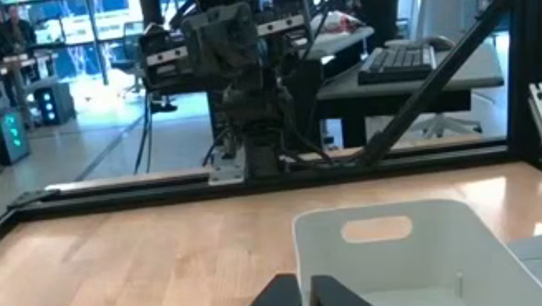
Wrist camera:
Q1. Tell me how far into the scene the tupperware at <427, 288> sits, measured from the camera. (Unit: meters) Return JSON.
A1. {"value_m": 0.444}

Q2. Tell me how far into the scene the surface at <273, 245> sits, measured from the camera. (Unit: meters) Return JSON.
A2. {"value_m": 0.581}

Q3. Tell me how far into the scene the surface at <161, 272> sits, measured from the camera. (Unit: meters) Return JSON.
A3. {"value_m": 0.546}

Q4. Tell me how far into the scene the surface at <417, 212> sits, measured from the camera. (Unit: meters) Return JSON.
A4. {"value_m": 0.434}

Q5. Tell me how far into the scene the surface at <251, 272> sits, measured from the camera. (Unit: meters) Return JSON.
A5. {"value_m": 0.524}

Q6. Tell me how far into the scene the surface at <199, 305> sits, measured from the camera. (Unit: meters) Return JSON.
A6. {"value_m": 0.474}

